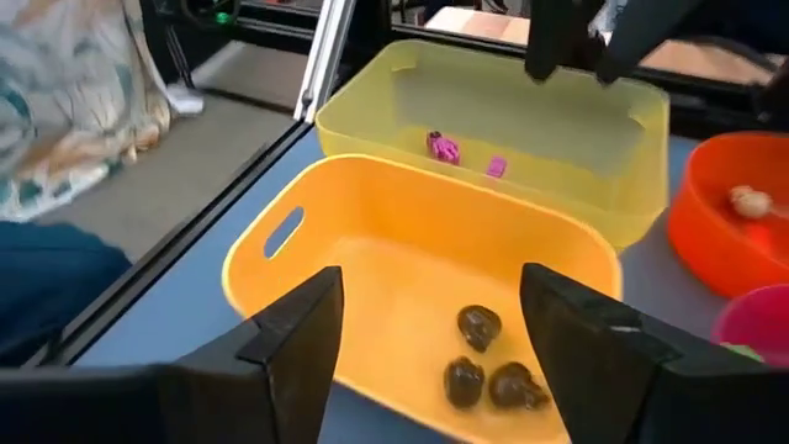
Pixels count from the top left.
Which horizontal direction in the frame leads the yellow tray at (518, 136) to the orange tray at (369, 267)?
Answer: left
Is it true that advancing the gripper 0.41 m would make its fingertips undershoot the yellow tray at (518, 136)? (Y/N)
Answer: N
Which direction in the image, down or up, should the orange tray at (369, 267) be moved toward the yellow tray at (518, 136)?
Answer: up
